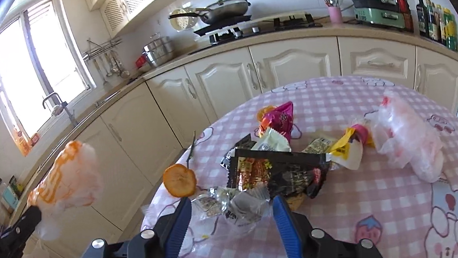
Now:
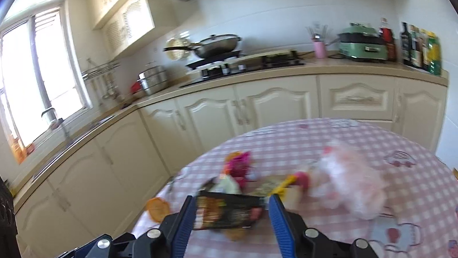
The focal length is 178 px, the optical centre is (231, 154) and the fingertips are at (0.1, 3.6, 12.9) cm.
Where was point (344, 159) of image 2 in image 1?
[403, 111]
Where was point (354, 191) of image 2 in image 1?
[420, 147]
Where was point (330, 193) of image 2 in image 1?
[397, 149]
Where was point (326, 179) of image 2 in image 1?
[389, 133]
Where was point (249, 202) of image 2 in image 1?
[305, 162]
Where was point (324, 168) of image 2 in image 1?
[385, 121]
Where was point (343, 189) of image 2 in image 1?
[409, 145]
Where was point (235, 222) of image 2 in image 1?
[291, 188]
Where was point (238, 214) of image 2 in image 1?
[292, 177]
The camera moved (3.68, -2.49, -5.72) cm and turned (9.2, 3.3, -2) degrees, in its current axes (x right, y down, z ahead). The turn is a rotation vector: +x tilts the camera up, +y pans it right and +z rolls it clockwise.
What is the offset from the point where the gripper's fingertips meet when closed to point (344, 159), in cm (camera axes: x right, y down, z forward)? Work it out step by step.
Match in image 1: (403, 111)
Lens distortion: too large to triangulate
Depth ≈ 18.9 cm
Right of the camera ≈ 14.0 cm
Down from the camera ≈ 0.6 cm
From the fingertips = (right, down, depth) - fingertips = (14.0, 0.6, 18.9) - (0.1, 3.6, 12.9) = (13.9, -3.0, 6.0) cm
If I closed now, would that point be between the fingertips? no
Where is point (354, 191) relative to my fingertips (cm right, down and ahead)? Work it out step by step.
Match in image 1: (420, 147)
Lens distortion: too large to triangulate
Depth ≈ 16.3 cm
Right of the camera ≈ 13.8 cm
Down from the camera ≈ 4.1 cm
From the fingertips = (right, down, depth) - fingertips = (13.8, 4.1, 16.3) - (0.1, 3.6, 12.9) = (13.7, 0.5, 3.4) cm
If I closed now, would that point be between the fingertips? no
